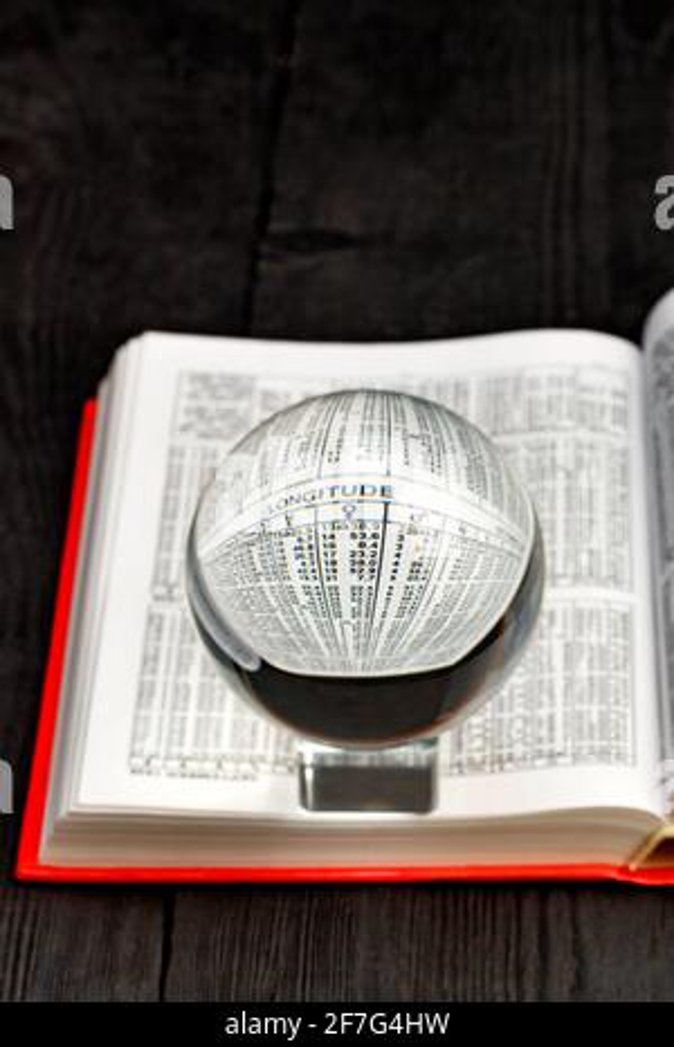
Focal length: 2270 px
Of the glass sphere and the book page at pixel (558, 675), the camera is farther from the book page.
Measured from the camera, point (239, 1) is 75.1 cm away.
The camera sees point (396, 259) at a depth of 68.6 cm.
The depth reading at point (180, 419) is 62.5 cm.
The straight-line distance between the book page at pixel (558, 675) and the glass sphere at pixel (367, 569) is 9.6 cm.
